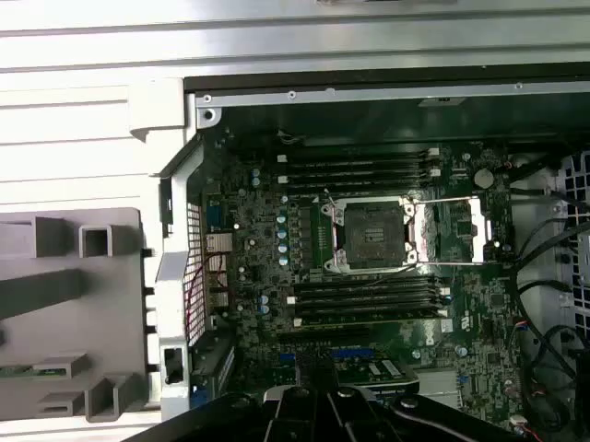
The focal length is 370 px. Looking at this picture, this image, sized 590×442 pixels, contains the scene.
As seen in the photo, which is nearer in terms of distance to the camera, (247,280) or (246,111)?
(246,111)

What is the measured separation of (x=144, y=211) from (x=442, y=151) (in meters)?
0.31

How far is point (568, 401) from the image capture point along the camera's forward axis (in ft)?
1.18

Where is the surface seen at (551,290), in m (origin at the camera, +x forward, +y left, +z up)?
(0.382, -0.273, -0.069)

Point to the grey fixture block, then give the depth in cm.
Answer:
(64, 304), 36.9 cm

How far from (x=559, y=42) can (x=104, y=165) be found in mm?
505

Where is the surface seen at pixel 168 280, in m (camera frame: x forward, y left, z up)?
(0.209, 0.071, -0.032)

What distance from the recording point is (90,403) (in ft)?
1.08

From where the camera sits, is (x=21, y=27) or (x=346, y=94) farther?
(x=21, y=27)

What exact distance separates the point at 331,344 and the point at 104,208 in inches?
10.57

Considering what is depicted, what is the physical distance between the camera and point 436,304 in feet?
1.16

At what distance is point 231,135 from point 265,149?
0.06m

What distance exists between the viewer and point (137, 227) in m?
0.38

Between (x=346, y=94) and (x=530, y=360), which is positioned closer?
(x=346, y=94)

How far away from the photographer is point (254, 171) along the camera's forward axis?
35.8 cm

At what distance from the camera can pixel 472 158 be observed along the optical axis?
37.0cm

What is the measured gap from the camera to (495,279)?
0.37 m

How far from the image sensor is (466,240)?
36.8 centimetres
